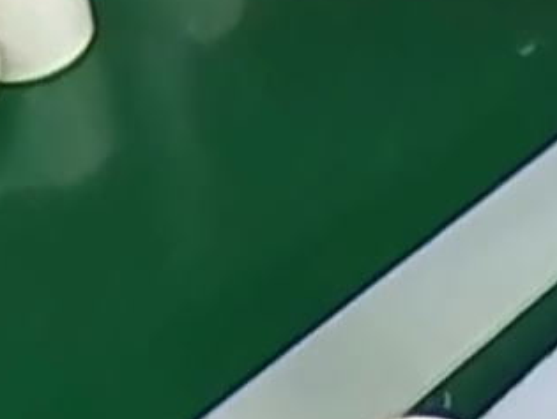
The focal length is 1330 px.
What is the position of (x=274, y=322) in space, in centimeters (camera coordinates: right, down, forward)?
(-0.2, 5.9, 69.5)

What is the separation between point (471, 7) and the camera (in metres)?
0.588

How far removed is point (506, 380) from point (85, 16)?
23.4 centimetres

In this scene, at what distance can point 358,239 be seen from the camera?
67.8 centimetres

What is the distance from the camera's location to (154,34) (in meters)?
0.609

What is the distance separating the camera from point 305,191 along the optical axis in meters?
0.665

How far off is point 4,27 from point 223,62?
0.154m

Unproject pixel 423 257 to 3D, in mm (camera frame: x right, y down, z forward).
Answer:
(46, 15, 421)

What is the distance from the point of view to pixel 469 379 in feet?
1.281

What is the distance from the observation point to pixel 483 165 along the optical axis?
0.643 m

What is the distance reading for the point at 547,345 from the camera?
388 millimetres

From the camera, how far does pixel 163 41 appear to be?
612mm

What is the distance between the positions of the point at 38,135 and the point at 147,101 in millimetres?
105

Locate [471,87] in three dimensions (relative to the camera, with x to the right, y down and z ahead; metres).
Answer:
(0.089, -0.056, 0.617)

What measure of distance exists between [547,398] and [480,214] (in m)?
0.081

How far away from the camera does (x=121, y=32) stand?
602 millimetres
